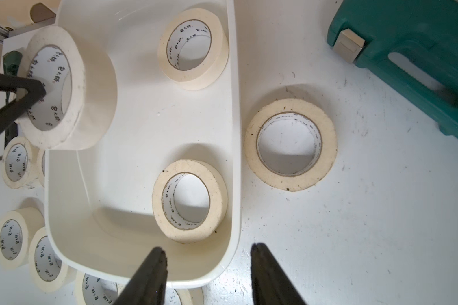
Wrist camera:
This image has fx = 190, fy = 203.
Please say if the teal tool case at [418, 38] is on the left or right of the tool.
right
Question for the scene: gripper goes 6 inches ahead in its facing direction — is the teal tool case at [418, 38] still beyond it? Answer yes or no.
yes
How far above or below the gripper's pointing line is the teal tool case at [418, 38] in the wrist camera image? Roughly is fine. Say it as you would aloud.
four inches up
